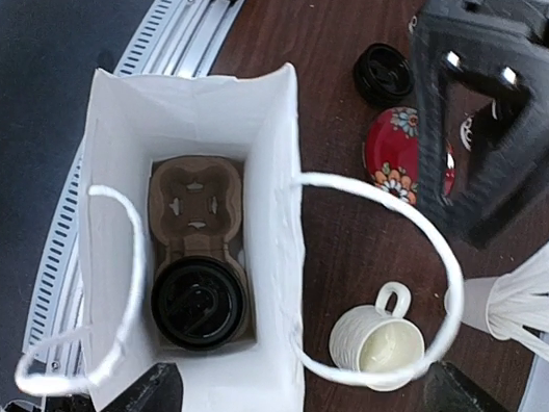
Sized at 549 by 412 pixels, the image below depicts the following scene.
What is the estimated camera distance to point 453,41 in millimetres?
99

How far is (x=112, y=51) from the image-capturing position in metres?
0.434

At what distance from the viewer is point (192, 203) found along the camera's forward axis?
1.422 ft

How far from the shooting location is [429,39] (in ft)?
0.347

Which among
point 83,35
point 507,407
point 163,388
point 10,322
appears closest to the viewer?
point 163,388

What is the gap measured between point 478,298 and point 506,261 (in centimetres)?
17.8

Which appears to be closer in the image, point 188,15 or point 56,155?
point 56,155

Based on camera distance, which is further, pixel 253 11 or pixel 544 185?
pixel 253 11

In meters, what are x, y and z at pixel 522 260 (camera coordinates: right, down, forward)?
(0.440, 0.101, 0.516)

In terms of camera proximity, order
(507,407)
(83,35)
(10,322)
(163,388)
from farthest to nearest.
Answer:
1. (507,407)
2. (83,35)
3. (10,322)
4. (163,388)

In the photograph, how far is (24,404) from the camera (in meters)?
0.352

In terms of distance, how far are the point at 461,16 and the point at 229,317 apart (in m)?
0.285

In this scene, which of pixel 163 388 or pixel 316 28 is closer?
pixel 163 388

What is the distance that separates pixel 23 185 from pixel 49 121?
9.3 cm

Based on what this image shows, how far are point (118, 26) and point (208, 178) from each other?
0.897 ft

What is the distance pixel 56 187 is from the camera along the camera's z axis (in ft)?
1.313

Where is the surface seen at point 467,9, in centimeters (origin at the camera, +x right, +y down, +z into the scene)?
(7.0, -7.3, 10.3)

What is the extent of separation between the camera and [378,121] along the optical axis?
0.475 meters

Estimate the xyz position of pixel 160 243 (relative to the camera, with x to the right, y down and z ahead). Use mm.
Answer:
(-133, 44, 398)

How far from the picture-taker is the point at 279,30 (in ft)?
1.590

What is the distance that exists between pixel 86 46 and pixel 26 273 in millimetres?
323

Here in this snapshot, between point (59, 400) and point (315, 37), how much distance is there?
0.638 m

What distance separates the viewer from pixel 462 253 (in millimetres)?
494
